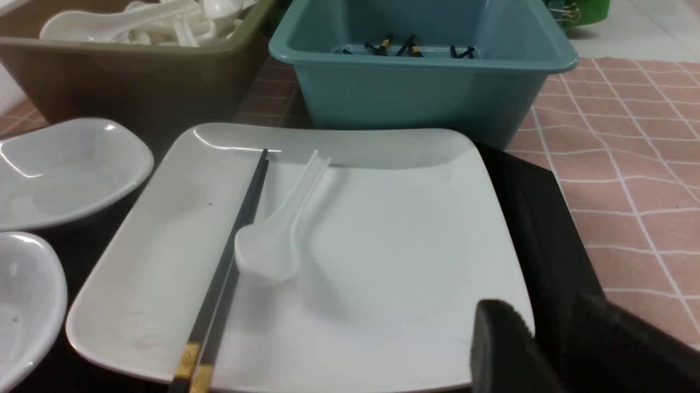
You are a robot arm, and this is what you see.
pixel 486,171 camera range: 373 millimeters
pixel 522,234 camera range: 318 millimeters
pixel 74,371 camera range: 255 millimeters
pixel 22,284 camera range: 289 millimeters
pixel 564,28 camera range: 658 millimeters
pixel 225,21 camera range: 490 millimeters
